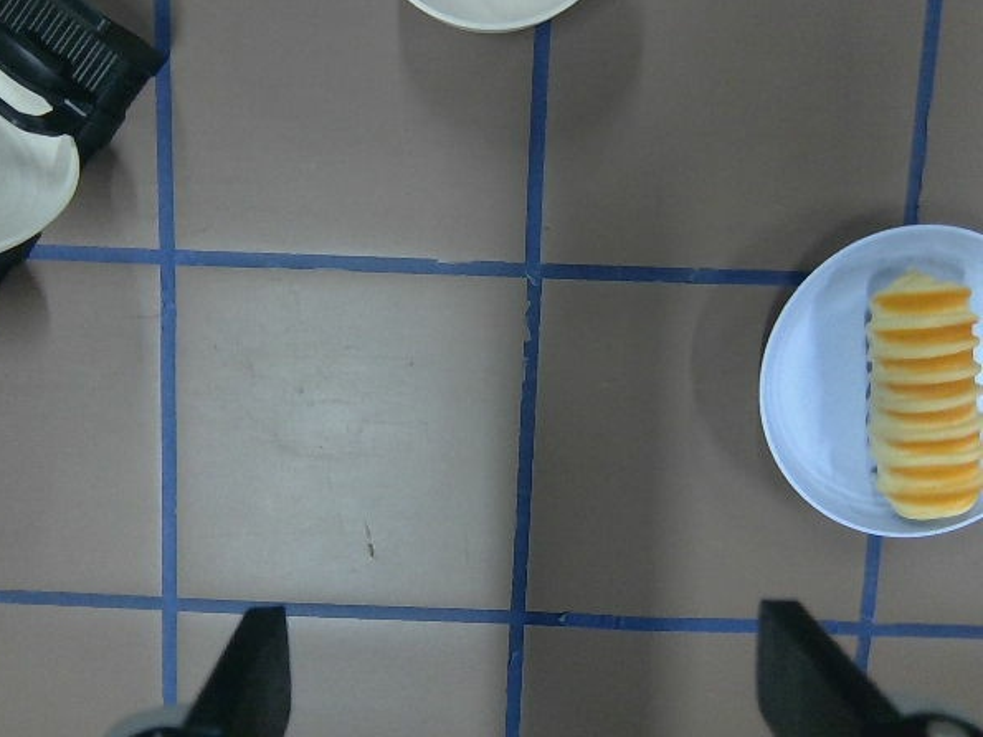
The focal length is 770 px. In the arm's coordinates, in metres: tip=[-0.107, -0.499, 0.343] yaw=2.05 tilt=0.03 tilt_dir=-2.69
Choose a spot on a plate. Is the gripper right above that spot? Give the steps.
Plate: at (802, 389)
Spot straight below the gripper: (481, 386)
Error right in the image ≈ 0.212 m
Error up in the image ≈ -0.006 m
Image right, in the arm's axes = (cos(yaw), sin(yaw)) = (cos(2.05), sin(2.05)) = (-0.461, 0.887)
Image up, in the arm's axes = (-sin(yaw), cos(yaw)) = (-0.887, -0.461)
Move = error right · image right + error up · image up = 0.212 · (-0.461, 0.887) + (-0.006) · (-0.887, -0.461) = (-0.092, 0.191) m
Target = tip + move = (-0.107, -0.499) + (-0.092, 0.191) = (-0.199, -0.308) m
Distance to move = √((-0.092)² + 0.191²) = 0.212 m
Lined up (within 0.02 m)? 0.212 ≥ 0.02, so no
